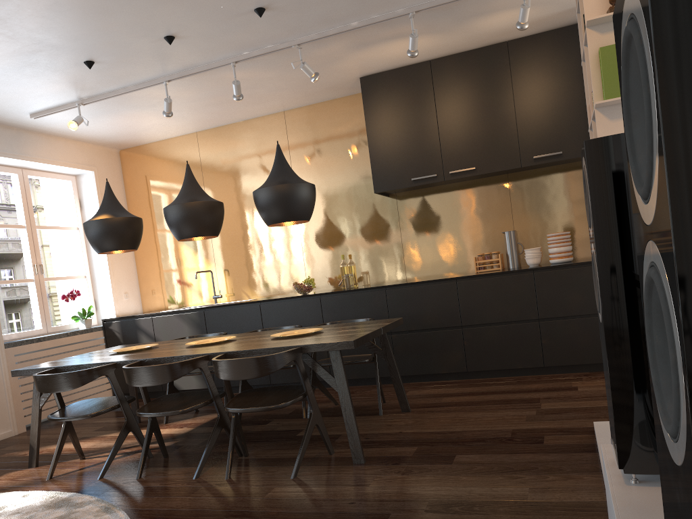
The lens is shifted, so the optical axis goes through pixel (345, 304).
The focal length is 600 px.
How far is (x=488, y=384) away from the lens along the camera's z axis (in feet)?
15.8

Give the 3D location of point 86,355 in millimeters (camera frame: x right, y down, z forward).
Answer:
(-1974, 386, 4552)

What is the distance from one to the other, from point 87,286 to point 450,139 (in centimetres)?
418

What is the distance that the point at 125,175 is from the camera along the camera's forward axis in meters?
6.94

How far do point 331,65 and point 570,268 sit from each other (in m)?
2.59

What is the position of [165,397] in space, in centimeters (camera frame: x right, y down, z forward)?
(-115, 59, 382)

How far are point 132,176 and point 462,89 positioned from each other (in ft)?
12.8

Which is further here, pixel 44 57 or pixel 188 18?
pixel 44 57

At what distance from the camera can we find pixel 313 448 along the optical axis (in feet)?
12.1

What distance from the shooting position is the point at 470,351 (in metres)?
5.08

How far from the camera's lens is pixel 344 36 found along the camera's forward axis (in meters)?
4.44

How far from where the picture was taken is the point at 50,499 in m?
3.32

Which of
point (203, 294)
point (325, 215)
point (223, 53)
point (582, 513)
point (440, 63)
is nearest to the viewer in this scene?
point (582, 513)

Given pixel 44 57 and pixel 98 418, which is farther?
pixel 98 418

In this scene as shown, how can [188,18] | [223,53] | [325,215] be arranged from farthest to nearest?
[325,215] > [223,53] > [188,18]

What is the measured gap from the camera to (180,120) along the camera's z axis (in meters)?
6.06

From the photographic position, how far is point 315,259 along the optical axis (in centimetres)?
624

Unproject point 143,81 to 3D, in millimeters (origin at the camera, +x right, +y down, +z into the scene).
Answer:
(-1637, -1804, 4835)

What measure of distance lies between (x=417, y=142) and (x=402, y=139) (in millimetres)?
139

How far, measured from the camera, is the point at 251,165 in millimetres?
6386

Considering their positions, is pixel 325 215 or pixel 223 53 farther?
pixel 325 215

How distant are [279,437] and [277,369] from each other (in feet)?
3.41

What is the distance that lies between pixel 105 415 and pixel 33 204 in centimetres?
5781
